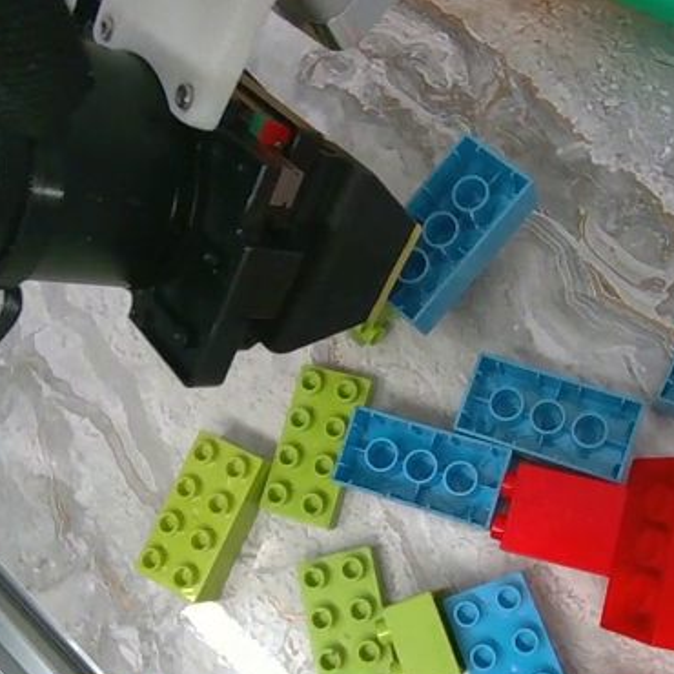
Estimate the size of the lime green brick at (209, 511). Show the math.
Physical size ≈ 6.2 cm
Endpoints: (172, 590), (239, 448)
Apparent size = √((239 − 172)² + (590 − 448)²) = 157 px
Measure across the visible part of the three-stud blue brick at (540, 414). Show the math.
Physical size ≈ 6.3 cm
Endpoints: (466, 392), (630, 442)
Apparent size = √((630 − 466)² + (442 − 392)²) = 171 px
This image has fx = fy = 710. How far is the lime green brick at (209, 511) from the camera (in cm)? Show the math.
Distance = focal length × physical size ÷ apparent size = 710 × 6.2 ÷ 157 = 28.0 cm
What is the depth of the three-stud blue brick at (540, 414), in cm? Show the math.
Distance = focal length × physical size ÷ apparent size = 710 × 6.3 ÷ 171 = 26.2 cm
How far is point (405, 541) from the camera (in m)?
0.29
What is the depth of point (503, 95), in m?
0.31
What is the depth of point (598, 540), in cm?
24.3
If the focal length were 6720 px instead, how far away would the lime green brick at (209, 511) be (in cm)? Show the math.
Distance = focal length × physical size ÷ apparent size = 6720 × 6.2 ÷ 157 = 265.4 cm
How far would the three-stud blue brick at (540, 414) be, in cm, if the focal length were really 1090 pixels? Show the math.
Distance = focal length × physical size ÷ apparent size = 1090 × 6.3 ÷ 171 = 40.2 cm
